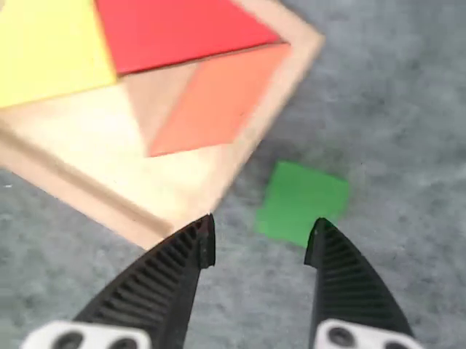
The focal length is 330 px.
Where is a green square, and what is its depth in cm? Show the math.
Position in the image: (303, 202)
Endpoints: (289, 241), (314, 169)
Size in the image = √((314 − 289)² + (241 − 169)²) = 76 px
Real size ≈ 3.5 cm
Depth = focal length × real size / size in the image = 330 × 3.5 / 76 = 15.2 cm
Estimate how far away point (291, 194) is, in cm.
15.1
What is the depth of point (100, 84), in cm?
14.0
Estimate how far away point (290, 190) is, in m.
0.151
